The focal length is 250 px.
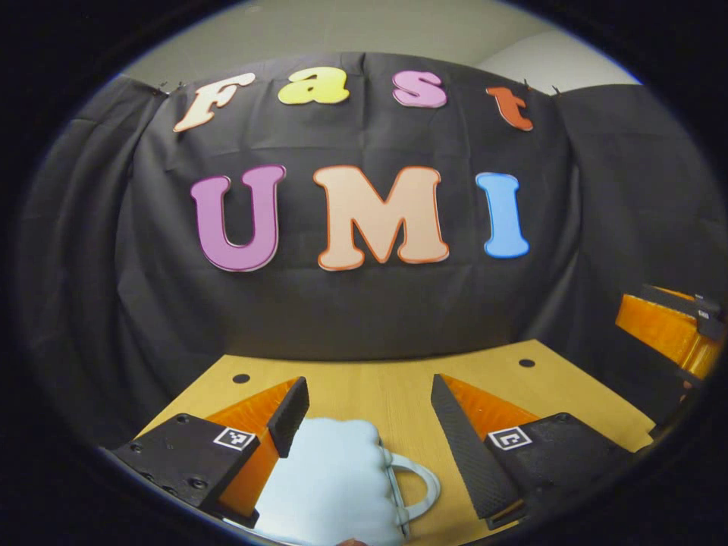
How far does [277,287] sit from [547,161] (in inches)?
40.00

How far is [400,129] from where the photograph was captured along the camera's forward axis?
553mm

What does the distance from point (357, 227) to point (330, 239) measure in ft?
0.245

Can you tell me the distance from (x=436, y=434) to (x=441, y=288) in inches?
16.66

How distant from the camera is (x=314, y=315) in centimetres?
63.4

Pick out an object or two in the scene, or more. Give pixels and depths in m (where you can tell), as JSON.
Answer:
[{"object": "wooden table", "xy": [387, 384], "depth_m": 0.551}, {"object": "small pale blue suitcase", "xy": [330, 481]}]

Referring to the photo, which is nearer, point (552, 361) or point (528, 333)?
point (552, 361)

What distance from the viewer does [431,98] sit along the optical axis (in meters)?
0.537

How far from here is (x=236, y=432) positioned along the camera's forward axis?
0.203ft

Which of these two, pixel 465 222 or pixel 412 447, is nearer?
pixel 412 447

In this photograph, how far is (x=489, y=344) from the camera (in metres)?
0.686

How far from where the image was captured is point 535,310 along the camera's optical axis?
674mm

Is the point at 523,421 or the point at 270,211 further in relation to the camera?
the point at 270,211

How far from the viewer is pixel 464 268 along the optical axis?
633mm

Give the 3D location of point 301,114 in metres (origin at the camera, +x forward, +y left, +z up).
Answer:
(0.523, 0.178, 0.502)

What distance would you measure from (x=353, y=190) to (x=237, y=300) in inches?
18.07

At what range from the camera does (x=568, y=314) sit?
642 mm

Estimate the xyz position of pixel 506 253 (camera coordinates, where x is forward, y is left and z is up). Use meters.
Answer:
(0.633, -0.425, 0.068)
